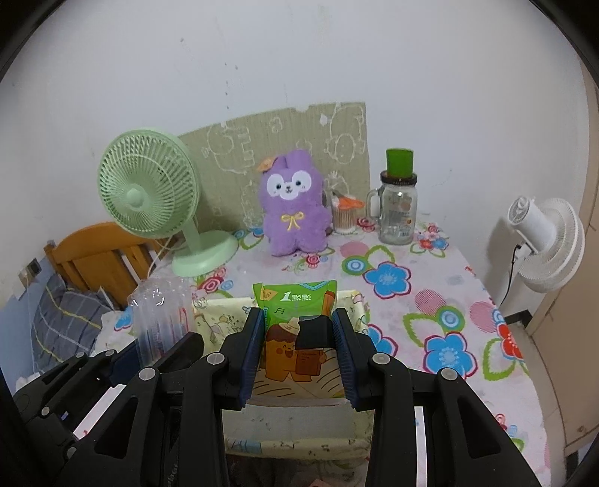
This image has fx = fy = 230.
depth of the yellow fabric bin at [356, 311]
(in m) About 0.211 m.
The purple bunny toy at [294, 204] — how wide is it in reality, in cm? Probably around 12.1 cm.
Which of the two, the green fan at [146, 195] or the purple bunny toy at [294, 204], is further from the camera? The purple bunny toy, I'd say.
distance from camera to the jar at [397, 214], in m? Around 0.397 m.
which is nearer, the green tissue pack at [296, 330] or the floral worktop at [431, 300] Closer: the green tissue pack
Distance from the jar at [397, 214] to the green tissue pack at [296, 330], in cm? It comes to 36.1 cm.
